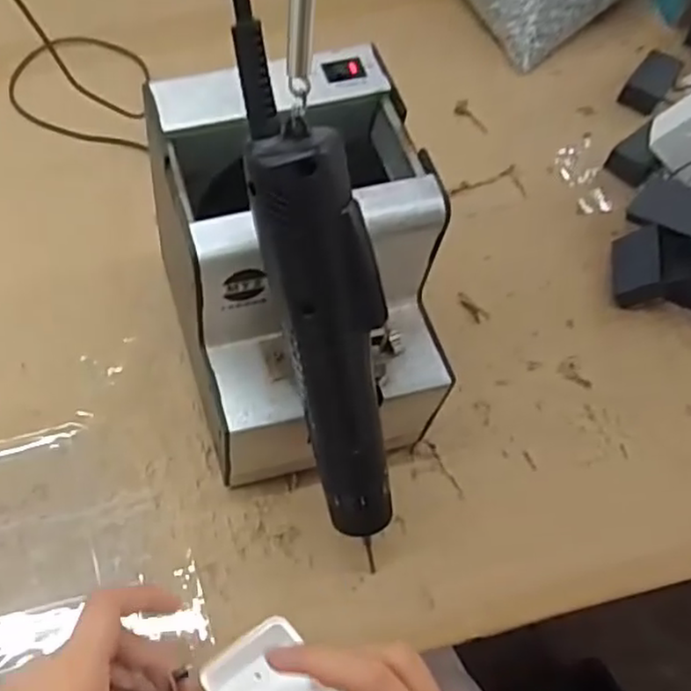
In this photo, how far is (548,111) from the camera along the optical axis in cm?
62.5

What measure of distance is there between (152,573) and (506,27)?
523 millimetres

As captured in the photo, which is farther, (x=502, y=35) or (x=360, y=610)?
(x=502, y=35)

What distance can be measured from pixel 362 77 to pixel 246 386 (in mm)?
170

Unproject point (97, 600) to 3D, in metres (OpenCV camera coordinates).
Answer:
(-0.107, 0.109, 0.265)

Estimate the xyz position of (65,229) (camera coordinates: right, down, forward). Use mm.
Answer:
(-209, -83, 499)

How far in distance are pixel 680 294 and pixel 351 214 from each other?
326mm

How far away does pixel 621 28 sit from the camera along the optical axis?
0.679 meters

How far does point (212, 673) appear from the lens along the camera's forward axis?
1.069 feet

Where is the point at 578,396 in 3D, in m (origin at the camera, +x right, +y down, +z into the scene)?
(0.144, 0.038, 0.476)

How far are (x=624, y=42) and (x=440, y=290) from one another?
0.300 m

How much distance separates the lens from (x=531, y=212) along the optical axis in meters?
0.565

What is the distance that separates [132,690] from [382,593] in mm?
158

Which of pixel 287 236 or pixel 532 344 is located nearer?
pixel 287 236

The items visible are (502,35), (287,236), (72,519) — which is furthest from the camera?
(502,35)

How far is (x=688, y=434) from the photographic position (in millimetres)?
472

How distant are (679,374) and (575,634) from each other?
0.969m

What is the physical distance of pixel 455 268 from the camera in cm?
52.6

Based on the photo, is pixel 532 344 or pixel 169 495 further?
pixel 532 344

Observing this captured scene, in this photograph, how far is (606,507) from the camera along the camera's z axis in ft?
1.424

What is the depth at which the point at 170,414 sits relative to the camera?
1.390ft

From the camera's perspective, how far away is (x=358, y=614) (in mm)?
376

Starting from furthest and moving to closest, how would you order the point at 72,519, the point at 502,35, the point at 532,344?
the point at 502,35
the point at 532,344
the point at 72,519
